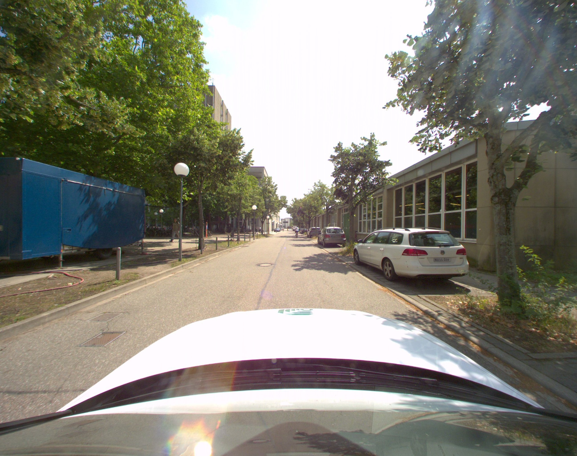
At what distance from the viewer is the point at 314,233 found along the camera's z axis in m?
32.1

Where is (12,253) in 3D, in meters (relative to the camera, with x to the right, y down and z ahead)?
(-7.23, 0.68, 5.58)

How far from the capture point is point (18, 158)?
216 inches

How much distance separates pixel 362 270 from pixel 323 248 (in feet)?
27.7

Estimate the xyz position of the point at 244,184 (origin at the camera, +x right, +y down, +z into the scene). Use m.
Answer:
(-4.53, -3.90, 20.40)

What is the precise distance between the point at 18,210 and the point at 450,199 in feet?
126

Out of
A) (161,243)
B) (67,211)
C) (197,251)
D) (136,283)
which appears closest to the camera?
(136,283)

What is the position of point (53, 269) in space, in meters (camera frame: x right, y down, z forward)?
(-6.99, 1.24, 6.31)

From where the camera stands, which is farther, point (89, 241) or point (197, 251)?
point (197, 251)

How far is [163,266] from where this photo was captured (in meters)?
7.58

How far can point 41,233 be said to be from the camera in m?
5.95

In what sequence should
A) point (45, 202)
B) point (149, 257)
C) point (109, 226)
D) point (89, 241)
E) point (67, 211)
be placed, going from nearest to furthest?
point (45, 202) < point (67, 211) < point (89, 241) < point (109, 226) < point (149, 257)

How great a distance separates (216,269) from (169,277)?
1.55 meters

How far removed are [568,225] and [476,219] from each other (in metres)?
2.63

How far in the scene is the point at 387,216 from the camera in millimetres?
14646

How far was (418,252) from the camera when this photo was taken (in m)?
5.29

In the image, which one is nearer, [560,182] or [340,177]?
[560,182]

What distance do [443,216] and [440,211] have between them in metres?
0.30

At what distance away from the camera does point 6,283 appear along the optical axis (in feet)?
15.9

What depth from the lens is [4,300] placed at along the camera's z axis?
3879 millimetres

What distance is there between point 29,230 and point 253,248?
1044cm

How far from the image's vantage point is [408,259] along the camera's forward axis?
5.38 meters

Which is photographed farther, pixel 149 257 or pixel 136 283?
pixel 149 257
